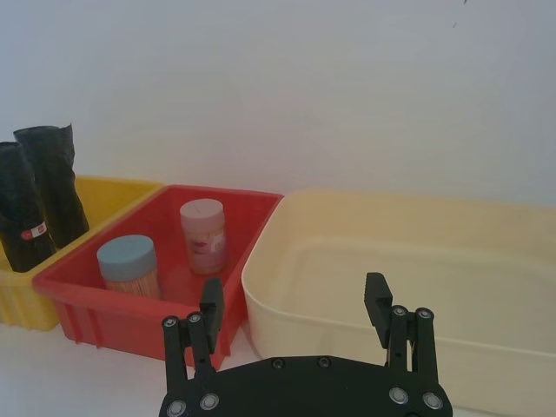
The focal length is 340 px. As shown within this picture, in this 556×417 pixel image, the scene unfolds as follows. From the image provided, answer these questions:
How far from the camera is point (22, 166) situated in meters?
0.329

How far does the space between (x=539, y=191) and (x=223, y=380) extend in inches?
19.84

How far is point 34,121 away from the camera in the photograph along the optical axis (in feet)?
1.868

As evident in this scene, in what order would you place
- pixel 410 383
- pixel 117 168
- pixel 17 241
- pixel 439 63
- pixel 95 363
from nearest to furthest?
pixel 410 383, pixel 95 363, pixel 17 241, pixel 439 63, pixel 117 168

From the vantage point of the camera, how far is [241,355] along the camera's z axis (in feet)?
1.008

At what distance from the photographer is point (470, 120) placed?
1.394 ft

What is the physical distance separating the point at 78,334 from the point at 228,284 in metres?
0.146

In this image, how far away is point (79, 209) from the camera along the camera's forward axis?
1.489 feet

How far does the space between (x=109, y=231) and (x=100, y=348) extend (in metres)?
0.123

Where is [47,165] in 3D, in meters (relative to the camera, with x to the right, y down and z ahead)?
(-0.277, -0.051, 0.403)

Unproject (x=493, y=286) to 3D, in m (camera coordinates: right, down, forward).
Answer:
(0.247, 0.090, 0.392)

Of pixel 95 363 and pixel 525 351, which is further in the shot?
pixel 95 363

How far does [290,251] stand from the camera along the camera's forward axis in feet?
1.450

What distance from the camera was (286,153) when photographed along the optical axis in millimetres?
503

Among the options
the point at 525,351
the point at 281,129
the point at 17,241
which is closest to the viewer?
the point at 525,351

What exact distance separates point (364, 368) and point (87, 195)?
0.530 meters

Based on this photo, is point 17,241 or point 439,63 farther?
point 439,63

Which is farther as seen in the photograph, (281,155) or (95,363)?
(281,155)

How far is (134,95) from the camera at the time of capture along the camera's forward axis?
1.696ft

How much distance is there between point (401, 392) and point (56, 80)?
24.82 inches

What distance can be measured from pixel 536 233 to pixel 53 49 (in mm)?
714

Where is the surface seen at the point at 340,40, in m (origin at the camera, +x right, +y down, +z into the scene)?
(0.074, -0.205, 0.413)

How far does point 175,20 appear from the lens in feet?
1.478
